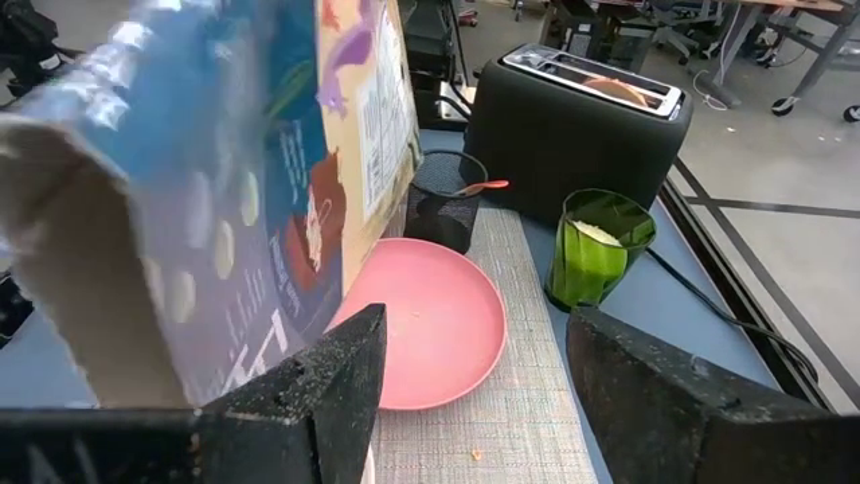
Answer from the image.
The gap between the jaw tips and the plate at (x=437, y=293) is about 36cm.
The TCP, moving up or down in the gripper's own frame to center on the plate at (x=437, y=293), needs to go 16cm down.
